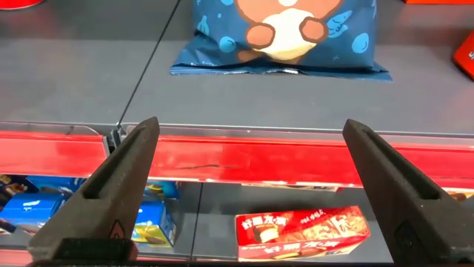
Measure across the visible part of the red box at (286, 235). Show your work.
True size ≈ 24.6 cm
Opposite edges: (237, 239), (368, 229)
Size in pixels = √((368 − 237)² + (239 − 229)²) = 131 px
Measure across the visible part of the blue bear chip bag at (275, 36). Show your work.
True size ≈ 16.7 cm
Opposite edges: (196, 35), (375, 39)
Size in pixels = √((375 − 196)² + (39 − 35)²) = 179 px
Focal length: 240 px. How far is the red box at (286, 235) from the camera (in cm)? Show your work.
Distance from the camera = focal length × true size / size in pixels = 240 × 24.6 / 131 = 45.1 cm
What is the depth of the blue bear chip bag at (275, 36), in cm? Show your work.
Distance from the camera = focal length × true size / size in pixels = 240 × 16.7 / 179 = 22.4 cm
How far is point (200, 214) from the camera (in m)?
0.57
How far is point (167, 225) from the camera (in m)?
0.49
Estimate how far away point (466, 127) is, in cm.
19.7
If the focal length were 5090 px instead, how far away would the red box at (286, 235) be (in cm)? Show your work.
Distance from the camera = focal length × true size / size in pixels = 5090 × 24.6 / 131 = 955.8 cm
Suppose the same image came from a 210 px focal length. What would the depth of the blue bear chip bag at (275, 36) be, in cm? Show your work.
Distance from the camera = focal length × true size / size in pixels = 210 × 16.7 / 179 = 19.6 cm
